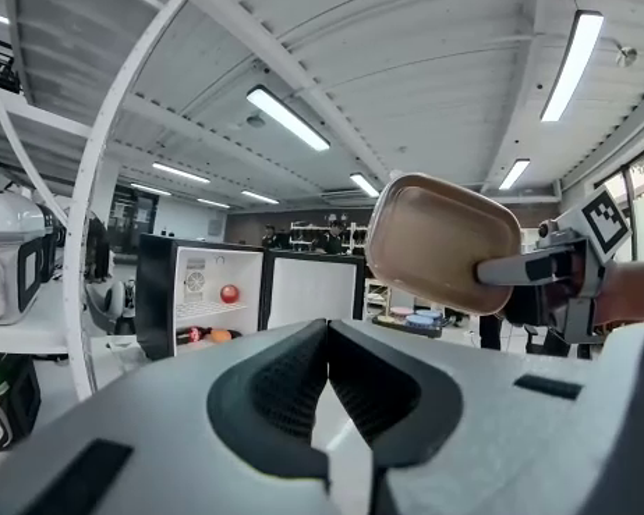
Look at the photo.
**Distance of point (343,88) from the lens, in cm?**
169.7 cm.

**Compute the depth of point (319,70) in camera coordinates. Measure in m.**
1.469 m.

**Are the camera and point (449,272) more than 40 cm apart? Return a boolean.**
False

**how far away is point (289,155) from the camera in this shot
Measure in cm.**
342.0 cm.

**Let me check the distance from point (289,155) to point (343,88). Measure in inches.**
75.2 in.

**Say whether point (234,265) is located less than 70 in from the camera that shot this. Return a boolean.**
True

